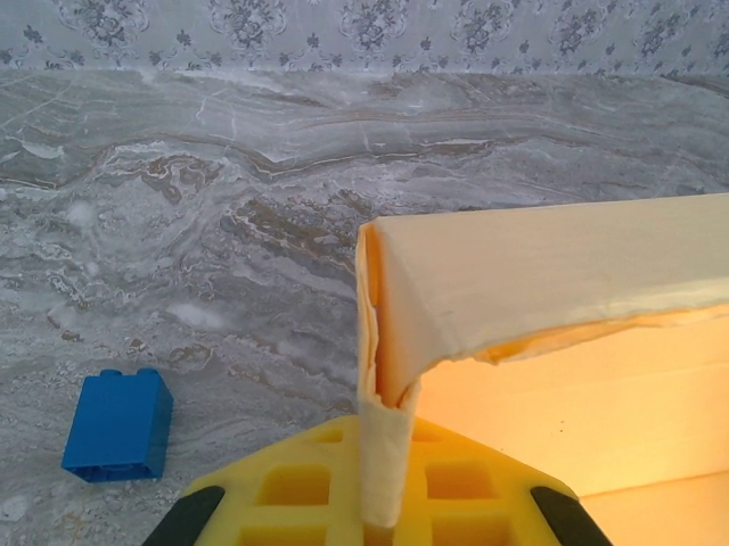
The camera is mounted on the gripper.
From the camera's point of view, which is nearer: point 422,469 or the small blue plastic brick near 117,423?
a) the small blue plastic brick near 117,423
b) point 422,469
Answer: b)
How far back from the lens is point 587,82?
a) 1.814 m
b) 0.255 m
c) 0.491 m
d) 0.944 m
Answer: c)
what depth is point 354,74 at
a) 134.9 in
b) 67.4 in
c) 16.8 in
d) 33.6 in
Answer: c)
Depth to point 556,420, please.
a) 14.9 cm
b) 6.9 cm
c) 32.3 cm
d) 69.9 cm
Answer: a)
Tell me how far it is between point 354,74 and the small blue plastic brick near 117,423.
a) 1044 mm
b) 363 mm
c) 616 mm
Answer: b)
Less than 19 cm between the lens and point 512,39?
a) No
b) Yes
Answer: a)
